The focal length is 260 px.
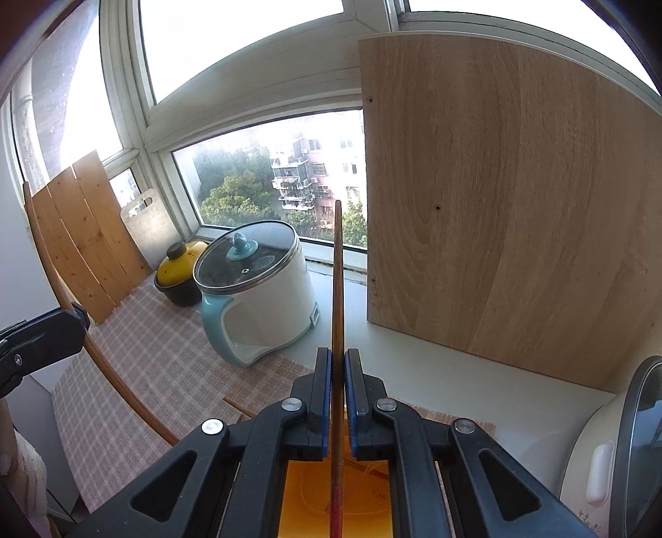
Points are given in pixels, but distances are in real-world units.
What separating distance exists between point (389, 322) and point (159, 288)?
477 mm

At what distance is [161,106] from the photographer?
0.406m

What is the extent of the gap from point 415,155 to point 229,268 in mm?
276

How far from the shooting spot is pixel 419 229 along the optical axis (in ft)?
0.941

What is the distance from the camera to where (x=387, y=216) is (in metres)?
0.301

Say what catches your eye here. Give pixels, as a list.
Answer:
- rice cooker (612, 446)

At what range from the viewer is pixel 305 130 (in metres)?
0.394

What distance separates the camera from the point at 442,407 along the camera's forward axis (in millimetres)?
292

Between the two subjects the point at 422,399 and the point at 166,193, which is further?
the point at 166,193

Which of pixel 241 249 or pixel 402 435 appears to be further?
pixel 241 249

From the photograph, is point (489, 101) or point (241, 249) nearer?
point (489, 101)

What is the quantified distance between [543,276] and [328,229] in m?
0.421

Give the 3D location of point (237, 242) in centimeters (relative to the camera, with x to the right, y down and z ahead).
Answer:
(-13.5, -6.4, 33.7)

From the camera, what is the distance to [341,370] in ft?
0.380

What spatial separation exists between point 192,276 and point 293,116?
369 millimetres

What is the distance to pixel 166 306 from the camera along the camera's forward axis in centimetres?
52.9

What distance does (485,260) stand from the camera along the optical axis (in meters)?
0.260

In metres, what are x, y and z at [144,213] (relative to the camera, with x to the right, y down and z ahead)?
(-0.576, -0.227, 0.592)
